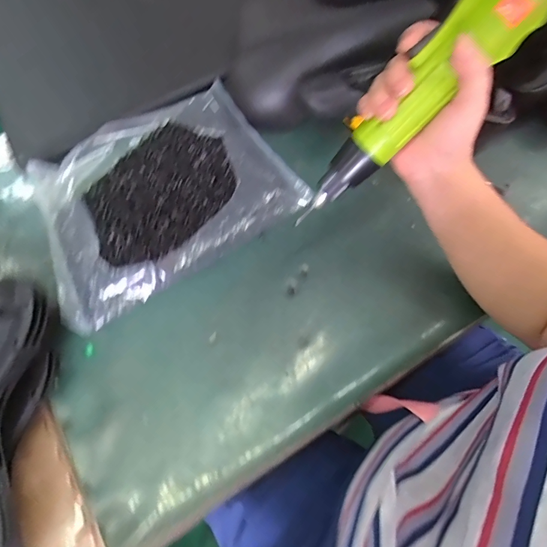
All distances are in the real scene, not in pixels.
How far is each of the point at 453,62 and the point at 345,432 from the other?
1.534 ft

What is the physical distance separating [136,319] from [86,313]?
5.8cm

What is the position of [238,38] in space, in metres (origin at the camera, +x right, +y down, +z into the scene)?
(-0.046, -0.307, 0.513)

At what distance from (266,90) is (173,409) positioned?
1.286 feet

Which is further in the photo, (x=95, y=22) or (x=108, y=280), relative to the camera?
(x=95, y=22)

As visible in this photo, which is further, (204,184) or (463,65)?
(204,184)

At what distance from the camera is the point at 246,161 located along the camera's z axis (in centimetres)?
49.6

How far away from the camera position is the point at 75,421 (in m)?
0.429

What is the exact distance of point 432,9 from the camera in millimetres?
396

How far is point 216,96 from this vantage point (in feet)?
1.719

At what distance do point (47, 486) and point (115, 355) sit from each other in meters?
0.136

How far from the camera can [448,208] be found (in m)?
0.354

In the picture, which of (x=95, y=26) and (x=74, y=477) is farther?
(x=95, y=26)

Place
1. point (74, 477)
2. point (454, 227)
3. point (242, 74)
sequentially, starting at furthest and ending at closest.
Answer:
point (242, 74), point (74, 477), point (454, 227)

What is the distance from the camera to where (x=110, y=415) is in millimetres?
433

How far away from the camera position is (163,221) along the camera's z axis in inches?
19.00

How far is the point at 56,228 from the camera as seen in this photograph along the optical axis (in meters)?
0.483

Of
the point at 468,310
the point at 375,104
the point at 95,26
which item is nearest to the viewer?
the point at 375,104

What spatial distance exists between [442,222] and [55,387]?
42.9 centimetres

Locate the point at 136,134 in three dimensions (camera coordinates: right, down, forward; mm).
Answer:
(-183, -187, 536)

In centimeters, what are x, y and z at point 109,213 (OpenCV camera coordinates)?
(-19.7, -7.2, 48.5)

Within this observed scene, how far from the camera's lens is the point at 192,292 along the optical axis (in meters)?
0.459

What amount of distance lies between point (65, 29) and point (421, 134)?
628 mm
